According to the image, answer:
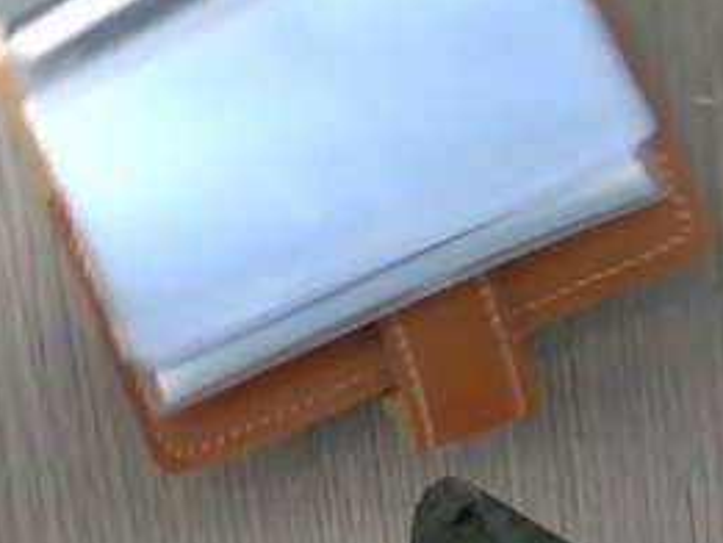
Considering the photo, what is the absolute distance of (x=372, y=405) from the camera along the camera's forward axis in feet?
0.78

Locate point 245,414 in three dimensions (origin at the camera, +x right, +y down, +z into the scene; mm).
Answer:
(-21, 26, 215)

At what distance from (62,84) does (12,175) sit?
3.2cm

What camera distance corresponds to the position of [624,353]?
238mm

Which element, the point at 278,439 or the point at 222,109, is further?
the point at 278,439

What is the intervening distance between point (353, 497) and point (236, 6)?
0.10 metres

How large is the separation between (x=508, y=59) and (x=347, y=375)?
6.0cm

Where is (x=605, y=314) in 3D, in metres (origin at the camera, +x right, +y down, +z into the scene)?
(0.044, 0.008, 0.237)

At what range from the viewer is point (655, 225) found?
216mm

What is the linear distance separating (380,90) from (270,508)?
0.09m

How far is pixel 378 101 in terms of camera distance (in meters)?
0.21

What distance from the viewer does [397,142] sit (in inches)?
8.26

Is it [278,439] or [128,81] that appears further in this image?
[278,439]

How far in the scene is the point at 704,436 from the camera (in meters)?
0.24

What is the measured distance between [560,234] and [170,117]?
2.68 inches

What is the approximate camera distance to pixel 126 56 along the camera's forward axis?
205 millimetres

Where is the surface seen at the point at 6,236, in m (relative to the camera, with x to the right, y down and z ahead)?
(-0.070, -0.007, 0.229)

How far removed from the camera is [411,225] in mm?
210

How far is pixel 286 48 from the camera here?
209 mm

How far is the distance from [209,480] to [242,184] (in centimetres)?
6.5

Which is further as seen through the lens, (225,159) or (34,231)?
(34,231)
